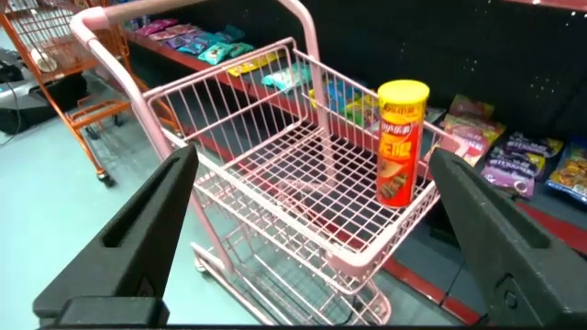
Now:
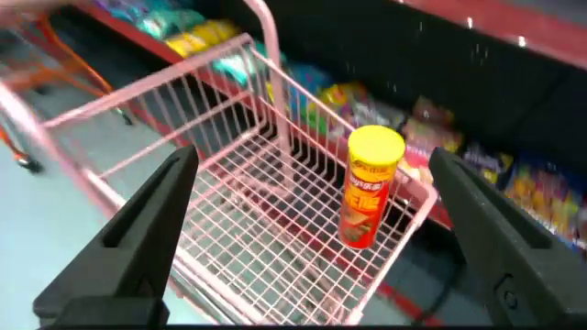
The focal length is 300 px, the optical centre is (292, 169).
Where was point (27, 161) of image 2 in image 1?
[104, 175]
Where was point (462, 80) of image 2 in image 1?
[496, 71]
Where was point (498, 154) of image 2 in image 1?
[545, 140]
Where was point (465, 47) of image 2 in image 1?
[495, 39]
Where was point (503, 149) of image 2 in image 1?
[551, 135]
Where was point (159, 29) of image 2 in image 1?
[215, 57]
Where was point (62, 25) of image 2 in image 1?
[137, 70]
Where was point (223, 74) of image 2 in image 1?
[270, 87]
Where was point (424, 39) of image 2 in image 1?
[453, 38]
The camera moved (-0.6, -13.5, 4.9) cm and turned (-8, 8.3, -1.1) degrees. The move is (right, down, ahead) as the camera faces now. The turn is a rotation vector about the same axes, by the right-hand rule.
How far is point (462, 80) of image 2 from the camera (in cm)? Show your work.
Same point in image 1: (496, 71)
Lens distortion: small
Without the rotation = (496, 71) rotated by (8, -8.3, 1.1) degrees = (449, 36)
Disparity in y = 36 - 80 = -44 px
Pixels from centre = 36 - 169 = -133 px
Depth = (focal length * move down - pixels from centre * move ahead) / disparity = (300 * (-13.5) - (-133) * 4.9) / (-44) = (-4050 - (-651.7)) / (-44) = -3398.3 / (-44) = 77.2 cm
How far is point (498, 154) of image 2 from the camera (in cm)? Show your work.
Same point in image 1: (545, 140)
Lens distortion: small
Without the rotation = (545, 140) rotated by (8, -8.3, 1.1) degrees = (483, 106)
Disparity in y = 106 - 154 = -48 px
Pixels from centre = 106 - 169 = -63 px
Depth = (focal length * move down - pixels from centre * move ahead) / disparity = (300 * (-13.5) - (-63) * 4.9) / (-48) = (-4050 - (-308.7)) / (-48) = -3741.3 / (-48) = 77.9 cm
